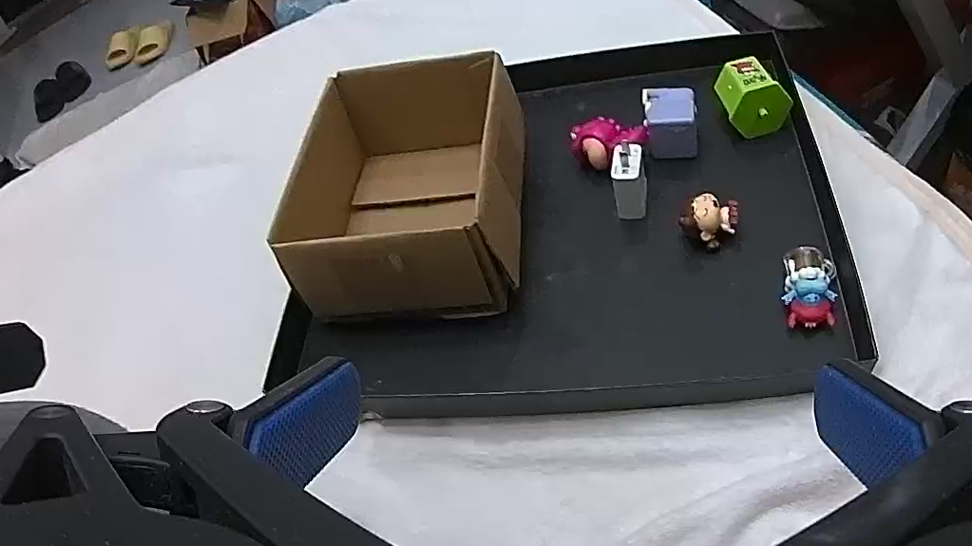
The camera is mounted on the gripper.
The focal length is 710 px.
If this photo were placed immediately to the left of another photo, would the green house-shaped toy be closer to the join than to this photo's outer edge?
Answer: yes
Would the brown-haired doll get closer to the centre if the camera's view shifted left?
Answer: no
If this photo were placed immediately to the right of another photo, would the green house-shaped toy be closer to the join than to this photo's outer edge?
Answer: no
